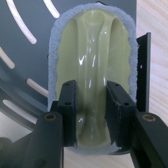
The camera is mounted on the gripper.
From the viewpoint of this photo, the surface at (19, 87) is 18 centimeters away.
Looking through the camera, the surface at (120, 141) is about 8 centimeters away.
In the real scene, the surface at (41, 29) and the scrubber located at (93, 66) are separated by 11 centimeters, point to point.
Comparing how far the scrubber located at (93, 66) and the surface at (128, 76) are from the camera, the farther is the surface at (128, 76).
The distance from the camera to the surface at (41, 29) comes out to 18 centimeters.
